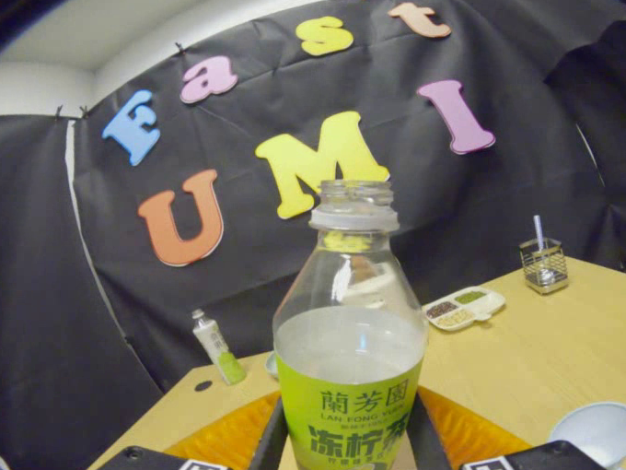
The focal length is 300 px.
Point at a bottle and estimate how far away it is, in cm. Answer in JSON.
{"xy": [351, 324], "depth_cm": 9.7}
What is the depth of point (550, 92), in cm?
65.0
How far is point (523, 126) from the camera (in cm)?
70.6
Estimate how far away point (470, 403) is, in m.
0.312
